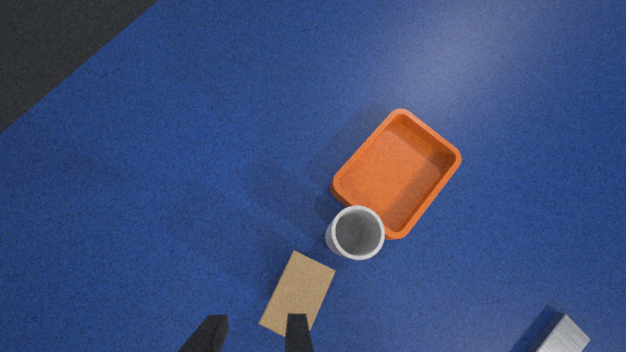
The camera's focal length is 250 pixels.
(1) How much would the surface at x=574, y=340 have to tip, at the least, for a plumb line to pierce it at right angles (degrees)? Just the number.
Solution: 0
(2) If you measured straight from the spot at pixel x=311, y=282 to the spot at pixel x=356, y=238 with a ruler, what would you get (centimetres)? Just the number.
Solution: 8.6
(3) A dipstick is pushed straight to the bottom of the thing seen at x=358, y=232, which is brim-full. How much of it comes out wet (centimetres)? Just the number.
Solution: 5.0
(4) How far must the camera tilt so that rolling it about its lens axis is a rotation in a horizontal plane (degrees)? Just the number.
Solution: 18
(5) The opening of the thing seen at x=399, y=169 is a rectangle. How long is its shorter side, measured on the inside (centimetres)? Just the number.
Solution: 7.3
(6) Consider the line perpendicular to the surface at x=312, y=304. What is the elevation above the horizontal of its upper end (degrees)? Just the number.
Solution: 90
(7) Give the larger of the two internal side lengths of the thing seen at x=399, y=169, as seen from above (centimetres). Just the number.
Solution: 10.2
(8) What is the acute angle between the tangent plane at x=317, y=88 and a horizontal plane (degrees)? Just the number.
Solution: 0
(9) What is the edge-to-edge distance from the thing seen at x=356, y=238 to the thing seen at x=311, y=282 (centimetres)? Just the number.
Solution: 1.3
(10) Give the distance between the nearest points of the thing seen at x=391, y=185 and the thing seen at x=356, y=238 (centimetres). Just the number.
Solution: 0.6
